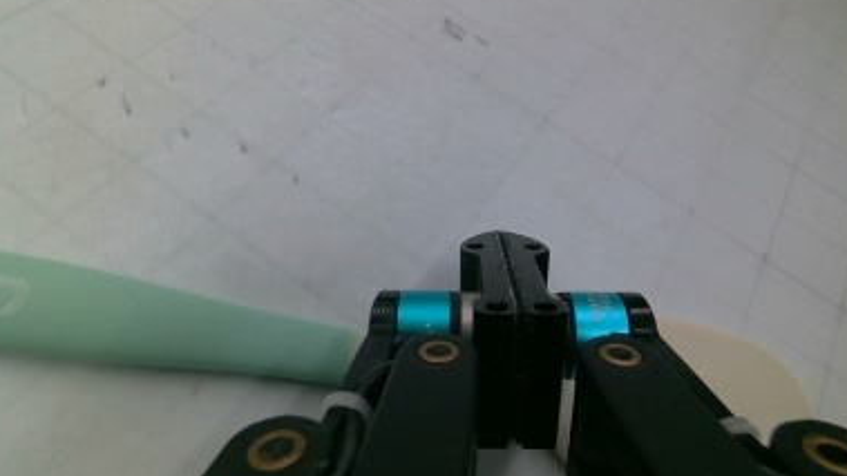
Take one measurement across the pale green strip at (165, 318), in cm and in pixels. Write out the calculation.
Actual span ~ 1.6 cm
Edge pixels: (157, 367), (170, 290)
Span in pixels = sqrt((170 - 157)**2 + (367 - 290)**2) = 78 px
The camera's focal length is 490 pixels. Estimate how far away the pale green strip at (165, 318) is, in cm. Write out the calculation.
Distance from the camera = focal length * actual span / span in pixels = 490 * 1.6 / 78 = 10.1 cm
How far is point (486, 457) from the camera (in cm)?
9.9
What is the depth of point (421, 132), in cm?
13.1
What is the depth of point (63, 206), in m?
0.105
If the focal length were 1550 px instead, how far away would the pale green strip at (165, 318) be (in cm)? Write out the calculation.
Distance from the camera = focal length * actual span / span in pixels = 1550 * 1.6 / 78 = 31.8 cm
